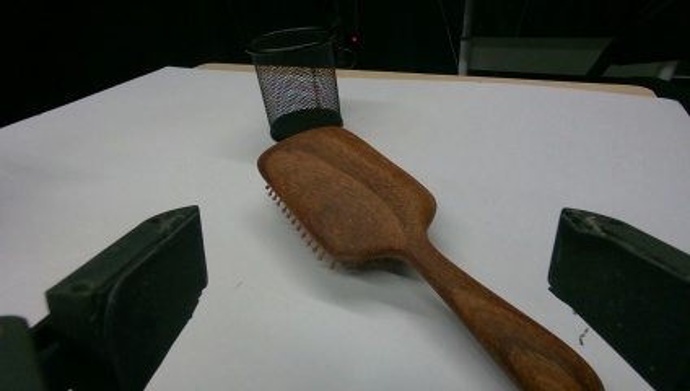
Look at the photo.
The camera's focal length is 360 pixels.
Input: What's the z-distance of the wooden hairbrush at column 358, row 202 from the camera?
(a) 0.316 m
(b) 0.212 m
Output: b
Input: Work out how far the spot at column 145, row 123 is from the spot at column 526, row 119.
(a) 0.465 m
(b) 0.112 m
(c) 0.229 m
Output: a
Input: The spot at column 532, row 281 and the white tabletop at column 528, row 155: which is further from the camera?
(a) the white tabletop at column 528, row 155
(b) the spot at column 532, row 281
Output: a
Input: What's the distance to the spot at column 568, row 325 from the camera position?
(a) 0.090 m
(b) 0.179 m
Output: b
Input: Distance of the wooden hairbrush at column 358, row 202 relative to the white tabletop at column 528, row 155?
(a) 0.182 m
(b) 0.090 m
(c) 0.022 m
(d) 0.044 m
Output: a
Input: If you stretched a string from the spot at column 96, row 152 straight to the spot at column 532, row 281, how long would it be?
(a) 0.846 m
(b) 0.459 m
(c) 0.249 m
Output: b
